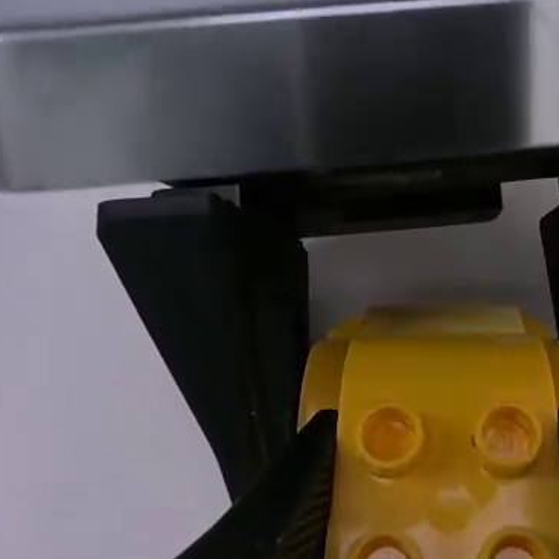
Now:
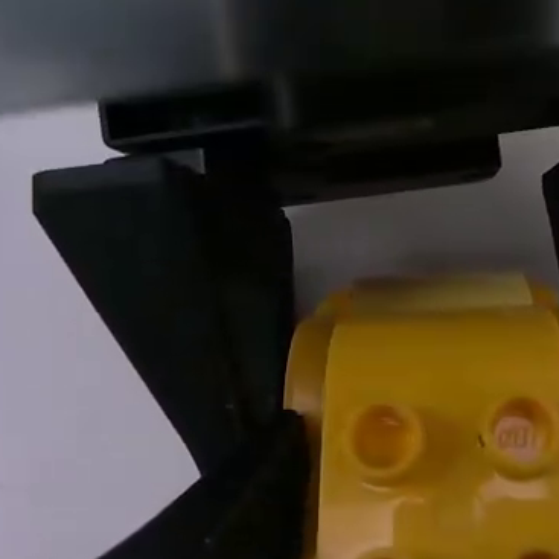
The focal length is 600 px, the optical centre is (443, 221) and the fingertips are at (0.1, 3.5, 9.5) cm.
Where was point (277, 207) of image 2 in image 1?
[298, 239]
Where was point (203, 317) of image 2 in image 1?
[230, 334]
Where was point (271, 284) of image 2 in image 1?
[294, 303]
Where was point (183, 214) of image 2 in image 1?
[218, 242]
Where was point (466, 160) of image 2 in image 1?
[471, 204]
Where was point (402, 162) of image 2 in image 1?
[413, 200]
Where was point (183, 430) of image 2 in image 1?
[207, 428]
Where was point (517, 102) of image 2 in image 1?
[512, 162]
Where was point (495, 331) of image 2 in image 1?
[489, 355]
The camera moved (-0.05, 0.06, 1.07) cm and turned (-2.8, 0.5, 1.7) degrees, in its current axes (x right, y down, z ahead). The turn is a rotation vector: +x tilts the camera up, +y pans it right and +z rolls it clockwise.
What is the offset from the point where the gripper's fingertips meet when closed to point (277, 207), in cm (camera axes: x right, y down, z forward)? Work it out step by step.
In image 1: (298, 239)
Lens distortion: small, but there's too little parallax to triangulate reliably
Depth by eye ≈ 11.4 cm
Right of the camera = (x − centre x) × depth ÷ focal length = (277 − 443) × 11.4 ÷ 600 = -3.2 cm
Down from the camera = (y − centre y) × depth ÷ focal length = (207 − 221) × 11.4 ÷ 600 = -0.3 cm
From the fingertips = (right, down, depth) − fingertips = (-3.2, -0.3, 11.4) − (0.1, 3.5, 9.5) = (-3.3, -3.8, 1.9) cm
Would closing now pinch that exact spot? no
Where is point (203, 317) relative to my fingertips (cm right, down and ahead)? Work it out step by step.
In image 1: (230, 334)
Lens distortion: small
Without the rotation = (230, 334) rotated by (2.8, -0.5, -1.7) degrees = (229, 310)
Disparity in x = 229 − 203 = 26 px
Pixels from centre = 229 − 443 = -214 px
Depth = (focal length × move right − pixels from centre × move ahead) ÷ disparity = (600 × (-0.05) − (-214) × 1.07) ÷ 26 = (-30 − (-228.98)) ÷ 26 = 198.98 ÷ 26 = 7.7 cm
Right of the camera = (x − centre x) × depth ÷ focal length = (203 − 443) × 7.7 ÷ 600 = -3.1 cm
Down from the camera = (y − centre y) × depth ÷ focal length = (317 − 221) × 7.7 ÷ 600 = 1.2 cm
From the fingertips = (right, down, depth) − fingertips = (-3.1, 1.2, 7.7) − (0.1, 3.5, 9.5) = (-3.2, -2.3, -1.8) cm
Would closing now pinch that exact spot? no
